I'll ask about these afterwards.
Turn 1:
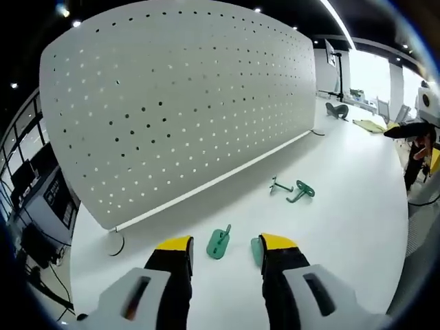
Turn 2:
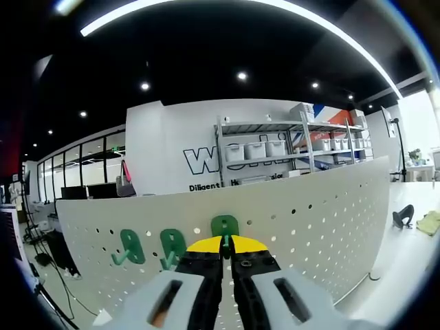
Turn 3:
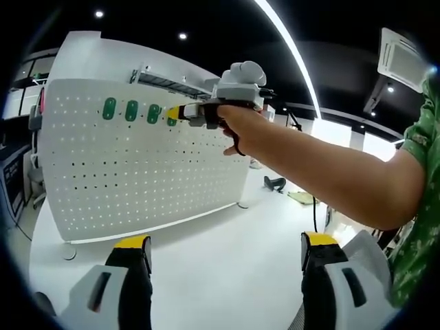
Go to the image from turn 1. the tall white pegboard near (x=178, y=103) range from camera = 19.5cm
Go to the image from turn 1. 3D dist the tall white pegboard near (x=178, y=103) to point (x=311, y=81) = 45.9cm
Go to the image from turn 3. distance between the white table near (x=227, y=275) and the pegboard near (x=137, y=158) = 33.5cm
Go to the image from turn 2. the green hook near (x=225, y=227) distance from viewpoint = 12.7cm
